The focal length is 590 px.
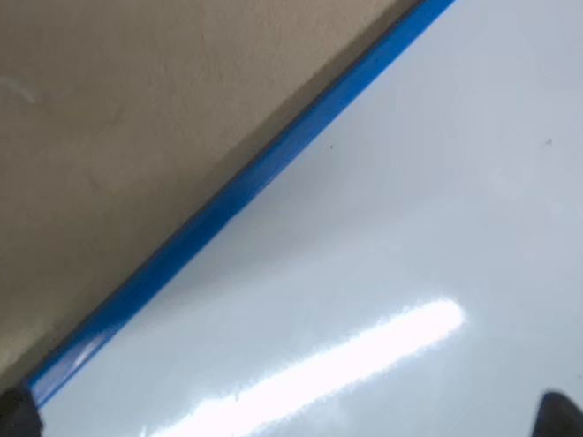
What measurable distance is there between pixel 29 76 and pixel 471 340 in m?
0.127

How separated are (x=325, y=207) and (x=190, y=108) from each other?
0.132ft

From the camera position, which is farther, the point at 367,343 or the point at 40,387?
the point at 367,343

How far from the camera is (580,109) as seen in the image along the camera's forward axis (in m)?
0.169

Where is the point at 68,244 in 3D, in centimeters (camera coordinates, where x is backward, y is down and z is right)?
(-12.9, 0.4, -4.7)

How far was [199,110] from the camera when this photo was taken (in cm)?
13.2

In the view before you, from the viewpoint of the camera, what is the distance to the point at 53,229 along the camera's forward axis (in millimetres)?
127

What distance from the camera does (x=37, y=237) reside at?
127mm

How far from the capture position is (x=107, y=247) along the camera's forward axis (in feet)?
0.433

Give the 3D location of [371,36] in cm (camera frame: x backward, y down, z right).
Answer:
(-14.2, -4.3, 2.0)

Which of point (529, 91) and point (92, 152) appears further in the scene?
point (529, 91)

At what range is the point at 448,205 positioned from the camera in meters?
0.159

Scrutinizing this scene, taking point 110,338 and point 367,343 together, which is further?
point 367,343

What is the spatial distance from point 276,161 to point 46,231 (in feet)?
0.168

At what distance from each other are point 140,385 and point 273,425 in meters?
0.034

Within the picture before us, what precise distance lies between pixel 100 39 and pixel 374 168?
71mm

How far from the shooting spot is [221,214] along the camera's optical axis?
0.455 feet

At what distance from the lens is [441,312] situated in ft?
0.541

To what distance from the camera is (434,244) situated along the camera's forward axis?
0.526 ft

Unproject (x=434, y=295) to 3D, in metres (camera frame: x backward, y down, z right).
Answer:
(-0.163, 0.017, 0.037)

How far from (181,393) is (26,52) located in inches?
3.06
